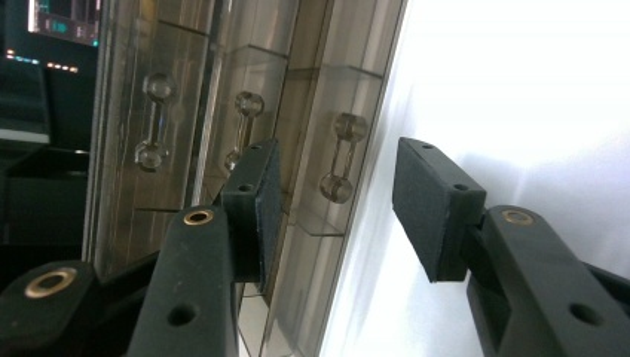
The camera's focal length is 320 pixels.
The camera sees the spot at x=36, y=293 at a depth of 2.1 inches.
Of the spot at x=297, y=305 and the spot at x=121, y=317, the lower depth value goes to the spot at x=121, y=317.
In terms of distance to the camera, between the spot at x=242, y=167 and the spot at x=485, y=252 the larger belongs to the spot at x=242, y=167.
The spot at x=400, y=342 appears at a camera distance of 4.8 inches.
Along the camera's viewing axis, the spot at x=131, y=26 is 4.4 inches out.
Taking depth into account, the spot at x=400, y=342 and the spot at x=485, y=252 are 2.8 inches apart.
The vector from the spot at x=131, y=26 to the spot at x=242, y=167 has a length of 2.6 inches.
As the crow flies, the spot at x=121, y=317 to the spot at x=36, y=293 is 0.6 inches.
